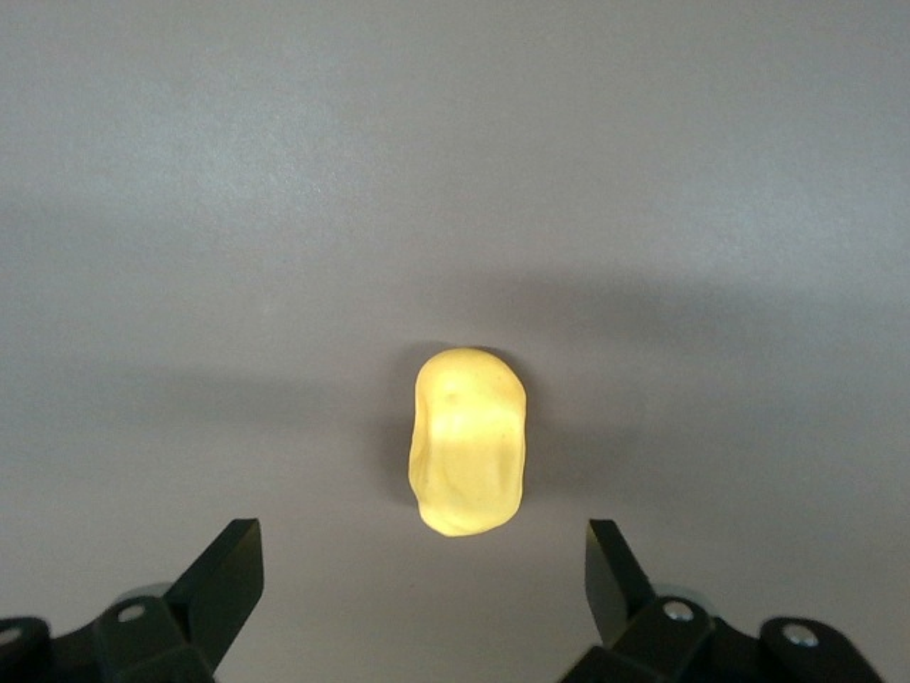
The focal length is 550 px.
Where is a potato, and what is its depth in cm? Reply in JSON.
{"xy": [468, 441], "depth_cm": 23.6}
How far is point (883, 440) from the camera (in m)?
0.292
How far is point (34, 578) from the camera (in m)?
0.309
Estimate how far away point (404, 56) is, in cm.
25.6
